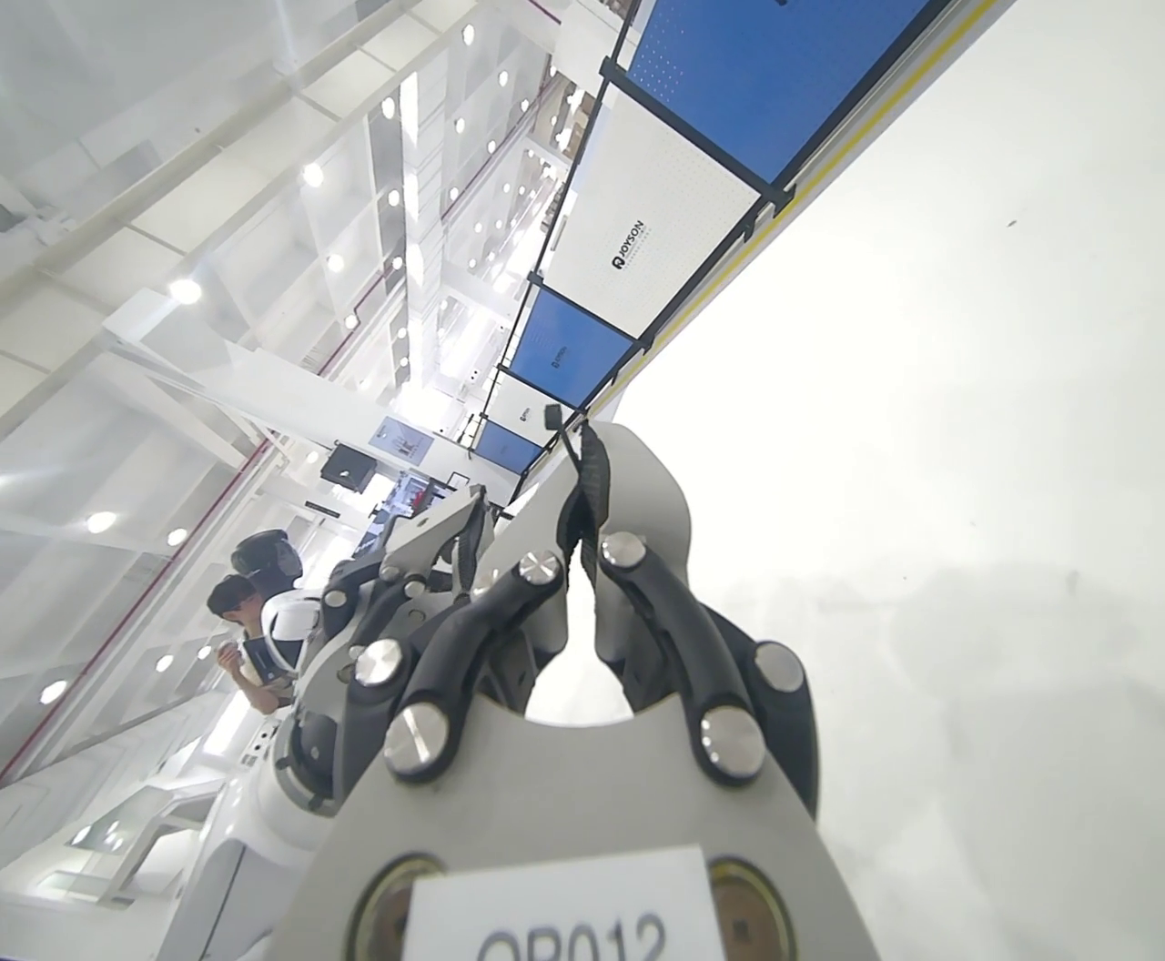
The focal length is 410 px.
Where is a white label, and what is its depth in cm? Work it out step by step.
Location: (555, 901)
Opposite edges: (410, 903), (713, 903)
Span in the image = 713 - 410 = 303 px
Physical span ~ 3.5 cm
Depth = focal length * physical span / span in the image = 410 * 3.5 / 303 = 4.7 cm
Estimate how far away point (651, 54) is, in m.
1.79
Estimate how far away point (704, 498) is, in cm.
33.8
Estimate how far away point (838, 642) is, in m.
0.18
